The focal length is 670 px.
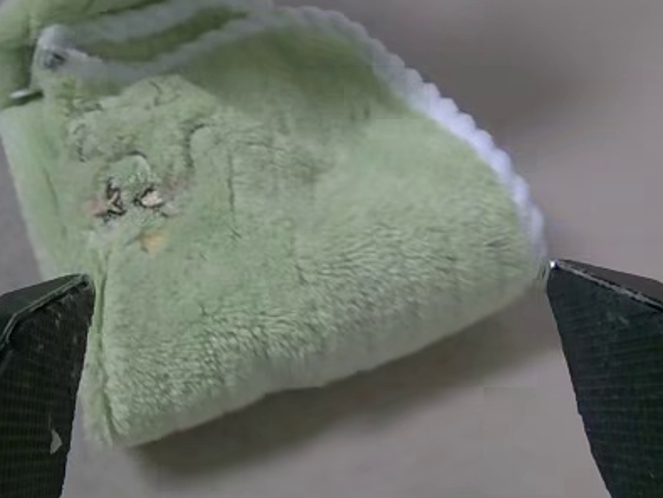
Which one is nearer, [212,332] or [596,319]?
[596,319]

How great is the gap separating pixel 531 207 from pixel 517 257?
1.7cm

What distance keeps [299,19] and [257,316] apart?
11.1cm

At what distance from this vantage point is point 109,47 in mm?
198

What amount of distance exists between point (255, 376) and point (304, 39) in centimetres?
11.3

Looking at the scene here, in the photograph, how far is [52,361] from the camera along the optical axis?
0.267 feet

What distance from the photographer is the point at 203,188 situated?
16.8cm

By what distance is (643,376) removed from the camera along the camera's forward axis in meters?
0.081

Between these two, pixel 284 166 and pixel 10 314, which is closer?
pixel 10 314

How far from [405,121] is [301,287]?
69 mm

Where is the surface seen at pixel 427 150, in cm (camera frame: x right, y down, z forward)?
(2.6, -2.7, 18.5)

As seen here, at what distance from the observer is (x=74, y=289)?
94mm

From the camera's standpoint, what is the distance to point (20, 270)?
206 millimetres

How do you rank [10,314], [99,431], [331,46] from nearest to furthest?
[10,314] → [99,431] → [331,46]

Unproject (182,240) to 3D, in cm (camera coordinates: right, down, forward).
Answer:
(-3.6, -0.2, 15.9)

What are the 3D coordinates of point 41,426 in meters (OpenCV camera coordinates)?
(-0.035, 0.021, 0.076)

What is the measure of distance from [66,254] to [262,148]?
0.059 metres

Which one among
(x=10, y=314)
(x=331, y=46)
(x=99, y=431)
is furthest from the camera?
(x=331, y=46)

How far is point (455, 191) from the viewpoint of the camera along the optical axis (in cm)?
17.2

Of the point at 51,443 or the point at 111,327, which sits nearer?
the point at 51,443

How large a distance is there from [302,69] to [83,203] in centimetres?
8.0

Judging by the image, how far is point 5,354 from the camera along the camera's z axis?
68 mm

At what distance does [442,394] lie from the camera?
7.13 inches
